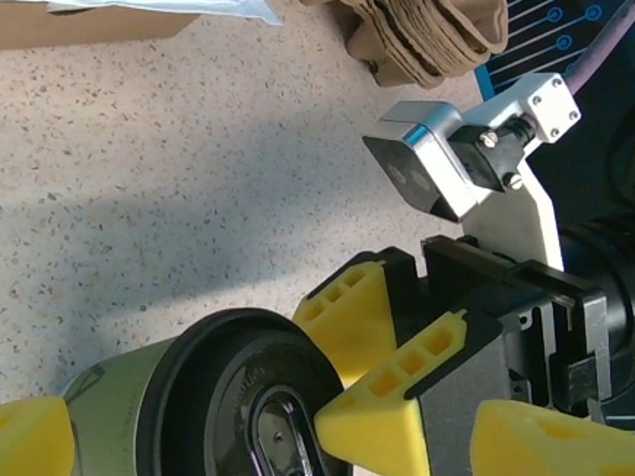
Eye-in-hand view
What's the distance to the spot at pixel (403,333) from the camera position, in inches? 10.3 in
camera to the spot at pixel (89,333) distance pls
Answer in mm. 270 mm
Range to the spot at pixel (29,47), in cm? 27.7 cm
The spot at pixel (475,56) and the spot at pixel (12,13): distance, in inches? 14.0 in
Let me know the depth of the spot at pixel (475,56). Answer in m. 0.466 m
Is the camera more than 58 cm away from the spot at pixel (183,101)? no
